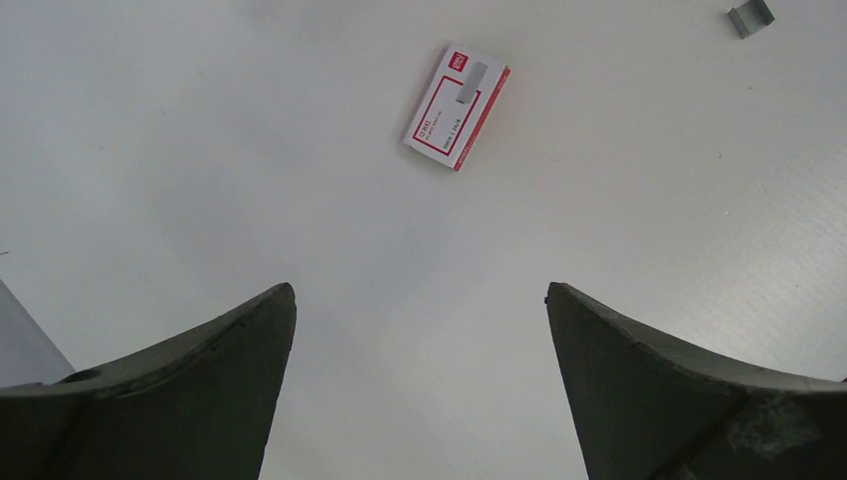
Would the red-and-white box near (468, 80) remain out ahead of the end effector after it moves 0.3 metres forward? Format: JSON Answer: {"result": false}
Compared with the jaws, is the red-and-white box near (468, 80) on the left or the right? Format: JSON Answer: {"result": "right"}
